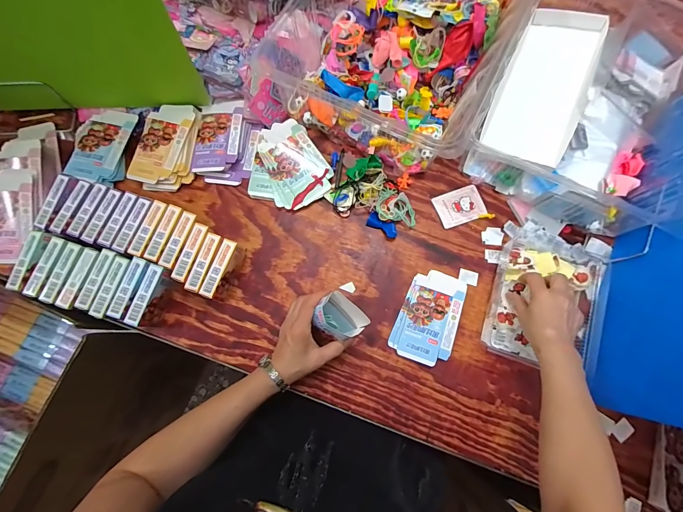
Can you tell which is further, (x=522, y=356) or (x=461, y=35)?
(x=461, y=35)

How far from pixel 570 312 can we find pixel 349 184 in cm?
39.1

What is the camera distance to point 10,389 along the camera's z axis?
0.75 m

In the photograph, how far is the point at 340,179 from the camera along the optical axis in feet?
2.03

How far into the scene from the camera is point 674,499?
463mm

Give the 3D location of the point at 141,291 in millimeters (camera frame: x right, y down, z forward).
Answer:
(-296, 53, 498)

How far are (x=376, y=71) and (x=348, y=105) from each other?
0.18 metres

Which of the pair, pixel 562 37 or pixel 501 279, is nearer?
pixel 501 279

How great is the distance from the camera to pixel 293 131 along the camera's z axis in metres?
0.61

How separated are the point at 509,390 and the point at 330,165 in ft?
1.59

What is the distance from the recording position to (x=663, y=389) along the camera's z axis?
47.5cm

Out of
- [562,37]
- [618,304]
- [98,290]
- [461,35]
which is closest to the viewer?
[98,290]

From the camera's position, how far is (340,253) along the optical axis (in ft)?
1.93

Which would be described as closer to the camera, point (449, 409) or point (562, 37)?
point (449, 409)

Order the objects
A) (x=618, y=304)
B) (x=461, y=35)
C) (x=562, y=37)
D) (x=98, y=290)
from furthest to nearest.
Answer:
(x=562, y=37) → (x=461, y=35) → (x=618, y=304) → (x=98, y=290)

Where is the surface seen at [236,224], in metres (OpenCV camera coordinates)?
(-0.187, -0.056, 0.600)

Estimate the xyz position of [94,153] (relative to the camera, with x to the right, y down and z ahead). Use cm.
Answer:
(-43.6, -18.1, 59.3)

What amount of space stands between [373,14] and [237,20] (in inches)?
10.56

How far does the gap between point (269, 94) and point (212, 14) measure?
0.23 metres

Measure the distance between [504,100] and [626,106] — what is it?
208mm

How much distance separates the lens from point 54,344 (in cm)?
67.9

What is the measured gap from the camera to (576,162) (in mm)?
605

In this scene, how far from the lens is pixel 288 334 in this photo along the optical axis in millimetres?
472
